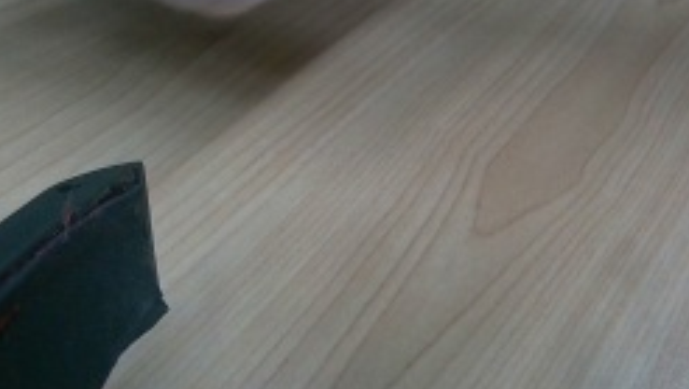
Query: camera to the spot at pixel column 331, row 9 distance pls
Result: About 22.0 cm.
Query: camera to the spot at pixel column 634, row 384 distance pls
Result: About 12.2 cm.
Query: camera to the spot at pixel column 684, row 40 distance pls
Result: About 19.5 cm.
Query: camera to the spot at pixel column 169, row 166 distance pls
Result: About 17.3 cm.
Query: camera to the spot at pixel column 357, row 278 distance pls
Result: About 14.4 cm.
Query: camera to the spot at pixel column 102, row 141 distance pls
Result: About 18.1 cm.
